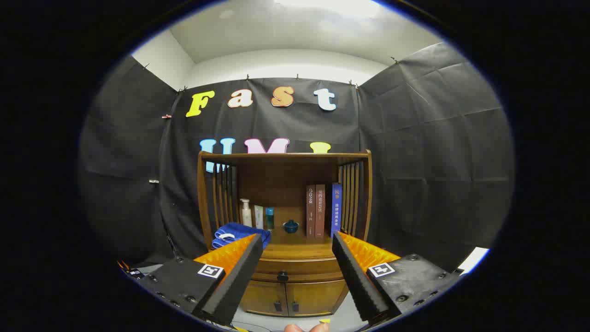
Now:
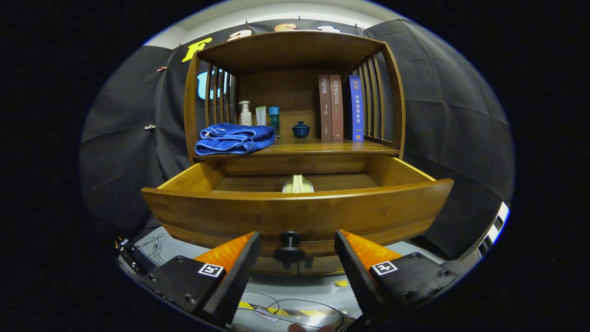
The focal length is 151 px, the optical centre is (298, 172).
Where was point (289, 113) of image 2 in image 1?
[282, 208]
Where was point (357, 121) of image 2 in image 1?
[335, 224]
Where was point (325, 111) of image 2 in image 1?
[310, 217]
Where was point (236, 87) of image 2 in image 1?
[237, 177]
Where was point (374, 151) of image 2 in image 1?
hidden
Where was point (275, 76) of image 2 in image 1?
[271, 172]
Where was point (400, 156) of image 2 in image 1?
hidden
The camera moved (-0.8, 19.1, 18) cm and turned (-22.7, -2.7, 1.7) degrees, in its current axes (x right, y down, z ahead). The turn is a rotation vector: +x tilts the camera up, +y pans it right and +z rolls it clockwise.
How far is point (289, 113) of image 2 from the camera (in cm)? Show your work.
Match in image 1: (282, 208)
Lens distortion: too large to triangulate
Estimated depth ~ 60.0 cm
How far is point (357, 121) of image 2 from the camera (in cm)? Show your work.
Match in image 1: (335, 224)
Lens distortion: too large to triangulate
Estimated depth ~ 44.2 cm
